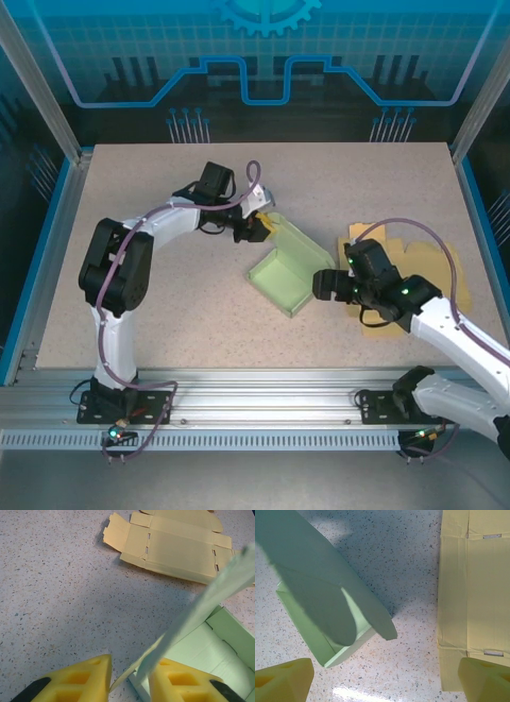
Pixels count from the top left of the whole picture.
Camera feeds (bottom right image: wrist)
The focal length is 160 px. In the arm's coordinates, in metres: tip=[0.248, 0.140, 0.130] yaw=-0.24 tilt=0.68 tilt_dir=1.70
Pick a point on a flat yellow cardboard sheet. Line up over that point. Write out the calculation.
Flat yellow cardboard sheet: at (470, 590)
Spot straight below the gripper: (410, 648)
Error right in the picture ≈ 0.077 m
Error up in the picture ≈ 0.071 m
Picture right, in the arm's axes = (cos(yaw), sin(yaw)) = (cos(-0.24), sin(-0.24)) = (0.971, -0.238)
Picture up, in the arm's axes = (-sin(yaw), cos(yaw)) = (0.238, 0.971)
Move = error right × picture right + error up × picture up = 0.077 × (0.971, -0.238) + 0.071 × (0.238, 0.971) = (0.092, 0.051) m
Target = tip + move = (0.248, 0.140) + (0.092, 0.051) = (0.340, 0.191) m
Length of the move = √(0.092² + 0.051²) = 0.105 m
Lined up before the move (within 0.02 m)? 0.105 ≥ 0.02, so no
